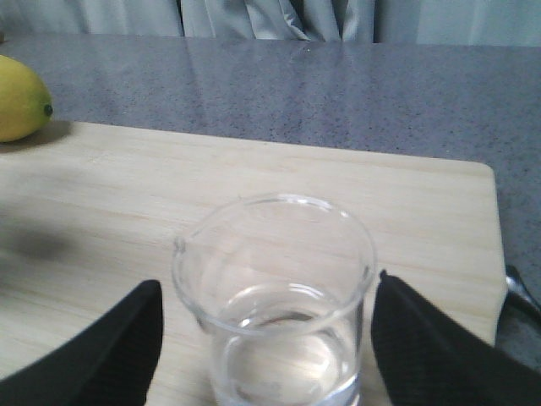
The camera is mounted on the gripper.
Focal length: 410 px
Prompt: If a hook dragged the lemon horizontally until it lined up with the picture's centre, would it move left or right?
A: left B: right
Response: B: right

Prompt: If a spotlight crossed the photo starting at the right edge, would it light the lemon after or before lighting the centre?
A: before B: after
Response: B: after

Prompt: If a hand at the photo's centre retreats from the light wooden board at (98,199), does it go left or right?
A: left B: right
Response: B: right

